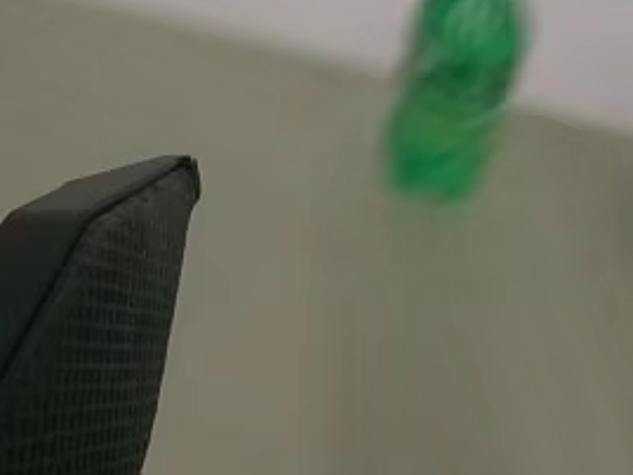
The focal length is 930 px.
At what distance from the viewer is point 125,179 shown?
0.099 meters

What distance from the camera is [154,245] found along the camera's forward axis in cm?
9.5

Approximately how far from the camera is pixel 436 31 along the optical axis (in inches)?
19.30

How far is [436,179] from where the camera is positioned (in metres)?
0.525

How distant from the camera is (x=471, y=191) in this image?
1.750 ft

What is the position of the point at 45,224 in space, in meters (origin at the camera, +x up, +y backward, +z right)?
(0.001, -0.080, -0.022)

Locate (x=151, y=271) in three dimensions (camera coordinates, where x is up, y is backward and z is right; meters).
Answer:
(-0.003, -0.095, -0.016)

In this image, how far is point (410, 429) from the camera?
408 mm

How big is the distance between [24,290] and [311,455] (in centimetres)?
33.0

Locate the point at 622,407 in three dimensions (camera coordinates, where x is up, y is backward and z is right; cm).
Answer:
(-8.0, -43.3, 14.3)

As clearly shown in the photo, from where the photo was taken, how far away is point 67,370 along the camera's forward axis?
0.246 feet

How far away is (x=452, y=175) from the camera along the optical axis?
52.7 cm

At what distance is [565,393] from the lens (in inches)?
17.13
